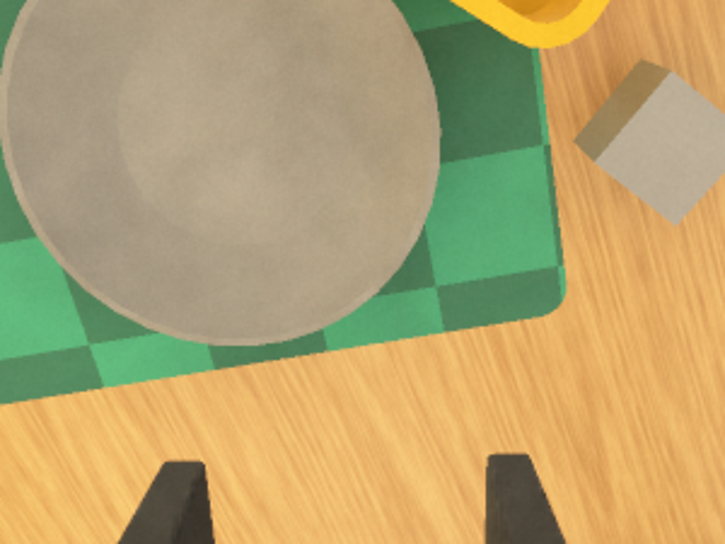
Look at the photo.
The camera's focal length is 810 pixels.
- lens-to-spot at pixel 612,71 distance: 28.2 cm
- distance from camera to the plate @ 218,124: 29.1 cm
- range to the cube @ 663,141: 25.4 cm
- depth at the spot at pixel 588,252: 30.5 cm
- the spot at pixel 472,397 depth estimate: 32.9 cm
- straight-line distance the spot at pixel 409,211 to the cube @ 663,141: 8.6 cm
